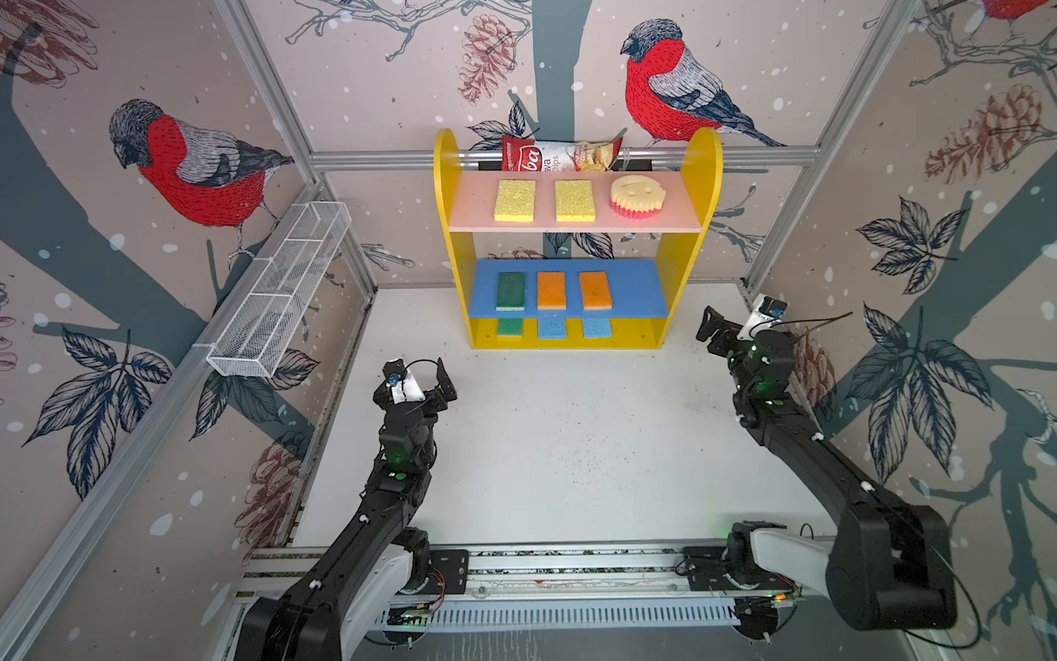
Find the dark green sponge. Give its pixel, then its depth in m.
(510, 286), 1.005 m
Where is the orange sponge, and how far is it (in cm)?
(596, 293), 99.8 cm
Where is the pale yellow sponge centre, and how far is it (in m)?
(551, 285), 1.015 m
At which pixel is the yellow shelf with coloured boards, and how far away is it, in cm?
(544, 277), 102.5 cm
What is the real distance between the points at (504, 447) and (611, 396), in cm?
28.6
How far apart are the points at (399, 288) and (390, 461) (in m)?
0.731
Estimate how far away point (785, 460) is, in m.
0.571
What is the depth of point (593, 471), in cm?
87.2
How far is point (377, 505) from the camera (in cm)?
56.7
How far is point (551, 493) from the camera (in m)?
0.842
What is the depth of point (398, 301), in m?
1.220
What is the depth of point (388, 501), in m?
0.575
